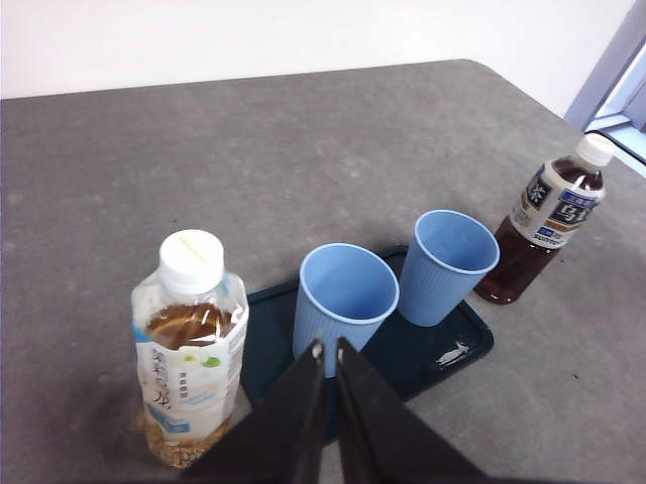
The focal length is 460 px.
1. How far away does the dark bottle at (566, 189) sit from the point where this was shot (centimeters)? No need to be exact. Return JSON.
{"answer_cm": 43}
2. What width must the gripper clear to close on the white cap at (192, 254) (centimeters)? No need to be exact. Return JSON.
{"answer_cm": 3}
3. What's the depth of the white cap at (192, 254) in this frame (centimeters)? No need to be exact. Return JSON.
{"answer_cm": 23}
